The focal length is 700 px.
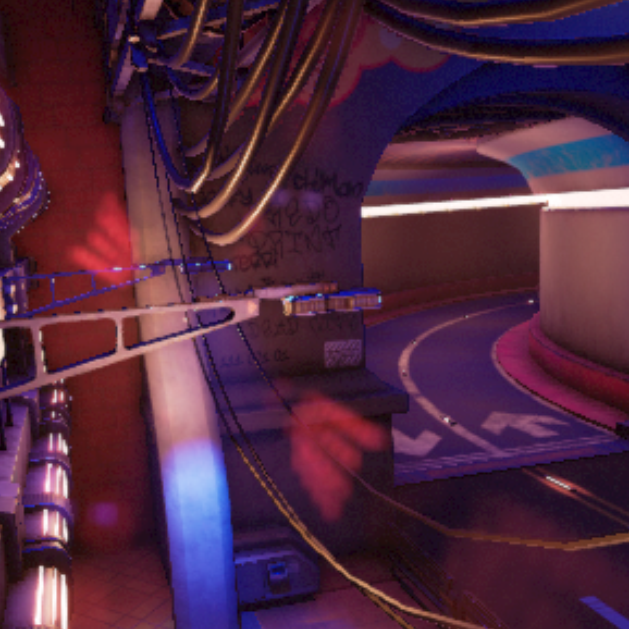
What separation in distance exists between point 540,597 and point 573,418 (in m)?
13.7

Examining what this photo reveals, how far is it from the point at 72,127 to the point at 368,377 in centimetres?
928

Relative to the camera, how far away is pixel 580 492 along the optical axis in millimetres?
21309

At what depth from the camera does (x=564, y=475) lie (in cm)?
2263

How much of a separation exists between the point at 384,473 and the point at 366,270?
130 feet

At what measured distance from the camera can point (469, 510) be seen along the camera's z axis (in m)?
20.1

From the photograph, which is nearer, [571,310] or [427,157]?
[571,310]

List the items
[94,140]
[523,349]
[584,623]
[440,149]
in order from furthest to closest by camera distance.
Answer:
1. [440,149]
2. [523,349]
3. [94,140]
4. [584,623]

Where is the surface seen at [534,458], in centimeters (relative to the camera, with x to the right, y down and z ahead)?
(689, 472, 2398)

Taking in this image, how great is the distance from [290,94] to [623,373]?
82.7ft

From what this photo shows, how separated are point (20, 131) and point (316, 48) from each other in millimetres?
3014

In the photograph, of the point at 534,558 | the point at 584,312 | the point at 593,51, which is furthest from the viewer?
the point at 584,312

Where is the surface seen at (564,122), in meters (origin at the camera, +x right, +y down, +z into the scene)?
(8.59, -6.77, 26.79)

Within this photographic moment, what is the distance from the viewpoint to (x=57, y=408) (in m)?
13.3

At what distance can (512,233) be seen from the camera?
68.2 m

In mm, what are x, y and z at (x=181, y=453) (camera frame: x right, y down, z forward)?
(-2441, 2508, 12185)

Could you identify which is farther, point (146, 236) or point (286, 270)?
point (286, 270)

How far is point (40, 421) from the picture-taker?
1185 centimetres

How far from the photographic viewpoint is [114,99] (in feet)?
42.7

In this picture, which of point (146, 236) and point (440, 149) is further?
point (440, 149)

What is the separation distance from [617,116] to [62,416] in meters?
20.0

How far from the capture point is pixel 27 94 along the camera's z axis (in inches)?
615

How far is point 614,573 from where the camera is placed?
16.8m
